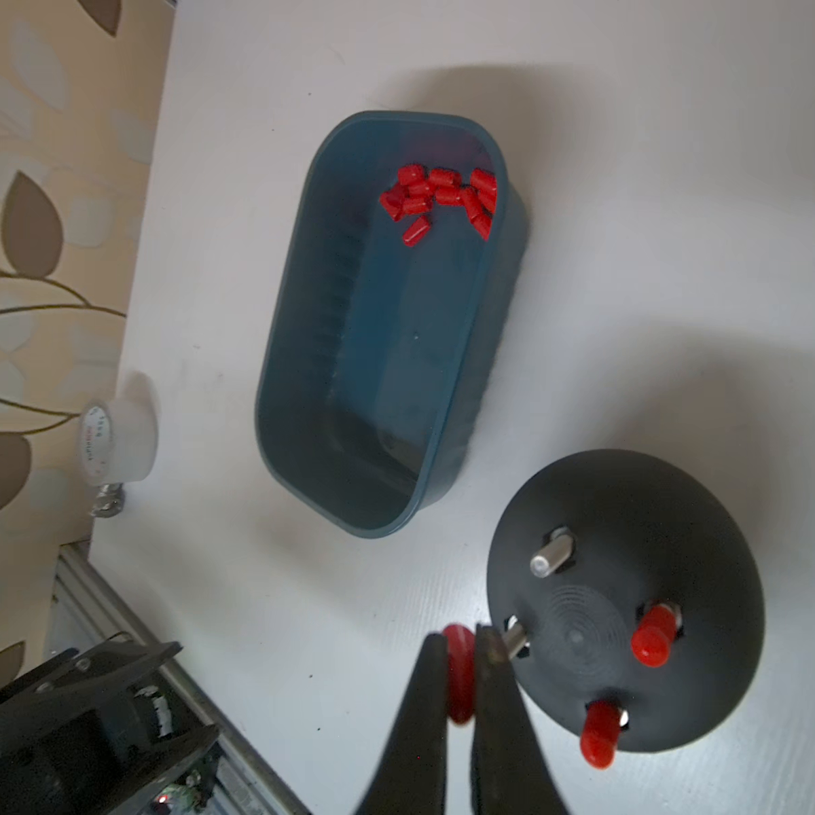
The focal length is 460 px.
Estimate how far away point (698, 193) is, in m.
0.258
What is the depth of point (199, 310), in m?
0.511
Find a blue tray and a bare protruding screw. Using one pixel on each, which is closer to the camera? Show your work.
Blue tray: pixel (386, 327), depth ≈ 36.9 cm
Bare protruding screw: pixel (549, 558), depth ≈ 17.1 cm
Comparison: 17.1 < 36.9
Closer to the camera: bare protruding screw
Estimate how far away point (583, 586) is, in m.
0.171
